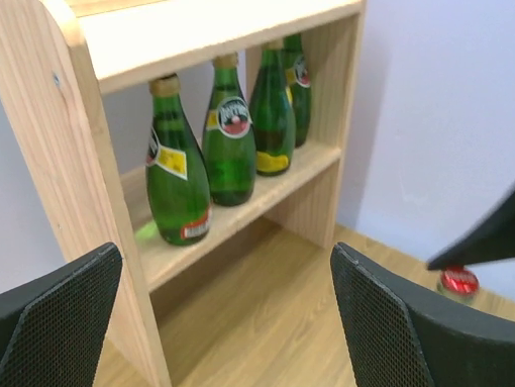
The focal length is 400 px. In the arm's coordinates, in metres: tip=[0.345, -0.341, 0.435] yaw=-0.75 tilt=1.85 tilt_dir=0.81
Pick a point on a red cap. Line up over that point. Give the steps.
Red cap: pixel (460, 281)
Going straight down, the gripper lands: below the picture
Offset right in the picture ≈ 0.175 m
Offset up in the picture ≈ 0.104 m
Picture right, in the arm's axes = (cos(yaw), sin(yaw)) = (cos(-0.75), sin(-0.75)) = (0.732, -0.682)
Picture up, in the arm's axes = (-sin(yaw), cos(yaw)) = (0.682, 0.732)
Move = offset right · picture right + offset up · picture up = 0.175 · (0.732, -0.682) + 0.104 · (0.682, 0.732) = (0.199, -0.043) m
Target = tip + move = (0.345, -0.341) + (0.199, -0.043) = (0.544, -0.384) m
Distance to move = √(0.199² + (-0.043)²) = 0.204 m
Lined up before the move (within 0.02 m)? 0.204 ≥ 0.02, so no
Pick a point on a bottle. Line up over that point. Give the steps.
Bottle: pixel (175, 168)
Going straight down, the gripper lands: below the picture
Offset right in the picture ≈ -0.059 m
Offset up in the picture ≈ 0.226 m
Picture right, in the arm's axes = (cos(yaw), sin(yaw)) = (cos(-0.75), sin(-0.75)) = (0.732, -0.682)
Picture up, in the arm's axes = (-sin(yaw), cos(yaw)) = (0.682, 0.732)
Move = offset right · picture right + offset up · picture up = -0.059 · (0.732, -0.682) + 0.226 · (0.682, 0.732) = (0.111, 0.206) m
Target = tip + move = (0.345, -0.341) + (0.111, 0.206) = (0.456, -0.135) m
Distance to move = √(0.111² + 0.206²) = 0.234 m
Lined up before the move (within 0.02 m)? 0.234 ≥ 0.02, so no
